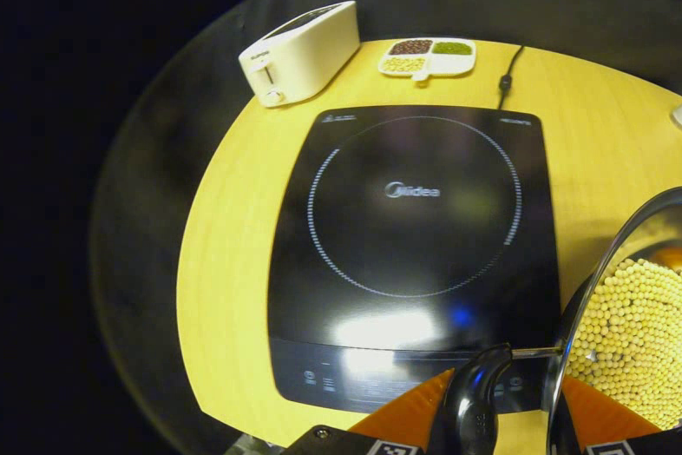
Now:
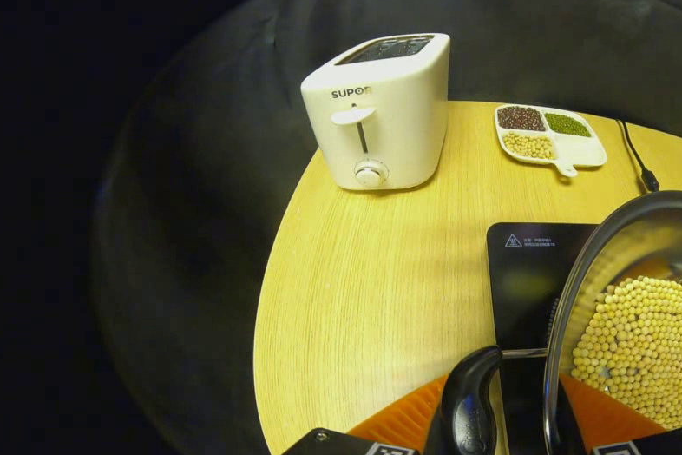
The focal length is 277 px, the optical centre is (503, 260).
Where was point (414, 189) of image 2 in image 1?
[305, 102]
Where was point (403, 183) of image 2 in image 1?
[296, 99]
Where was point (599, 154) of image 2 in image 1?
[465, 66]
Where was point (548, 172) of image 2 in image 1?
[409, 81]
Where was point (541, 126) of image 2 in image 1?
[425, 50]
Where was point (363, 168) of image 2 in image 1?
[270, 92]
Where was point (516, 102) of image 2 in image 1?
[417, 37]
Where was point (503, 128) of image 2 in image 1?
[390, 55]
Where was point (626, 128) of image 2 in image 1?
[523, 50]
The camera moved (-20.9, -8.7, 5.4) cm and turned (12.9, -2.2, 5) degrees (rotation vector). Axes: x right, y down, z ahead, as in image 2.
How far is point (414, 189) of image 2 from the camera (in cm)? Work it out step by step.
In image 1: (305, 102)
Lens distortion: too large to triangulate
Estimated depth ≈ 28.4 cm
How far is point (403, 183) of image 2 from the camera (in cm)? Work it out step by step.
In image 1: (296, 99)
Lens distortion: too large to triangulate
Estimated depth ≈ 26.7 cm
